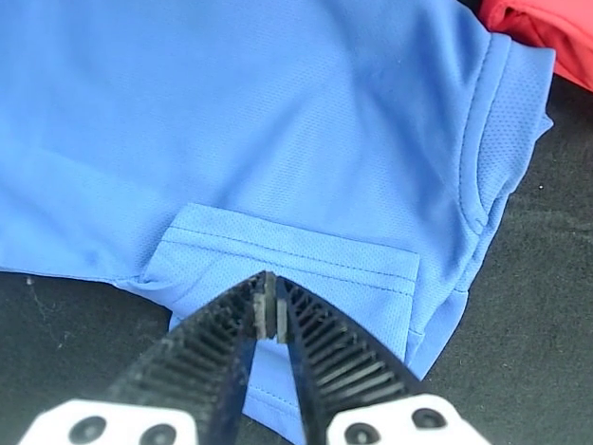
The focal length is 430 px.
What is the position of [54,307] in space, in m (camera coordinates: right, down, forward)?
(-0.118, 0.042, 0.211)

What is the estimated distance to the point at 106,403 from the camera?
0.08 meters

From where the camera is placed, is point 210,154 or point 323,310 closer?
point 323,310

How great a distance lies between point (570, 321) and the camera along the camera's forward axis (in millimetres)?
211

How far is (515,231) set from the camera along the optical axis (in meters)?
0.20

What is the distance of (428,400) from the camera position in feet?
0.27

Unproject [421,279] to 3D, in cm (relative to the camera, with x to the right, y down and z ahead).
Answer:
(5.4, 2.5, 18.8)

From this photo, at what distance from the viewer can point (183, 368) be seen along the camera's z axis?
9.0cm

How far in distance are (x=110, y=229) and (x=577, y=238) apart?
0.21 metres

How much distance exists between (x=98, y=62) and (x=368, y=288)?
14.9 cm

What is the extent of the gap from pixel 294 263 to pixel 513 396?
0.439ft

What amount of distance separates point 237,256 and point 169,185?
0.04 metres

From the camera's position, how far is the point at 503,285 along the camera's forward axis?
207mm

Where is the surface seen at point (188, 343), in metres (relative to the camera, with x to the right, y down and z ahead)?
(-0.024, 0.027, 0.097)

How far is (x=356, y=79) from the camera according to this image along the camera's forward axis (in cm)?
17.8

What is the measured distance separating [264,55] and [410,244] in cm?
10.0

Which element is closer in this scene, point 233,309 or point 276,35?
point 233,309

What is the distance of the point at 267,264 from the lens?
185 mm

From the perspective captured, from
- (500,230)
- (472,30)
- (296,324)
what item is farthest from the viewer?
(500,230)

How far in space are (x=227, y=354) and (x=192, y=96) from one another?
12.3 cm

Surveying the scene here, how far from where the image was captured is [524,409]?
0.727 feet

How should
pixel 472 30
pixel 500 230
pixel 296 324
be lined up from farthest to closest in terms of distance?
pixel 500 230 → pixel 472 30 → pixel 296 324

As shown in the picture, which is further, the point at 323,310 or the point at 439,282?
the point at 439,282
